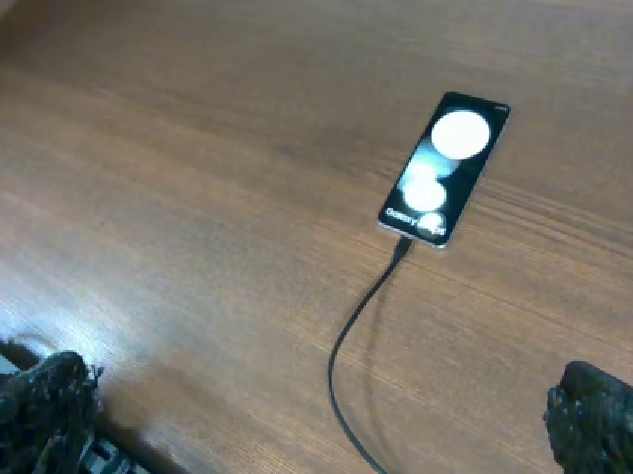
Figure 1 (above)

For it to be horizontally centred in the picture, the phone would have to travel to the left.
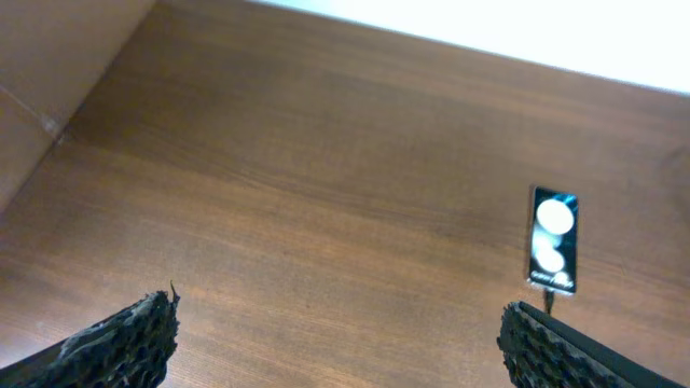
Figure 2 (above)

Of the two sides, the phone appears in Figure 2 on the right.
